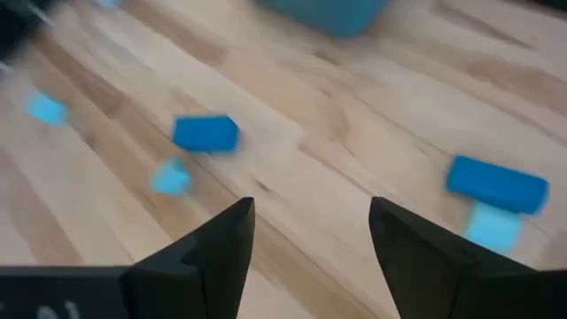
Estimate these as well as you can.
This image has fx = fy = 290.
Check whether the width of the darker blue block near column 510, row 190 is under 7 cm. Yes.
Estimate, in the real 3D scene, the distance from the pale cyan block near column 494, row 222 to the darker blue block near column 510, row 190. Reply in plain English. approx 3.1 cm
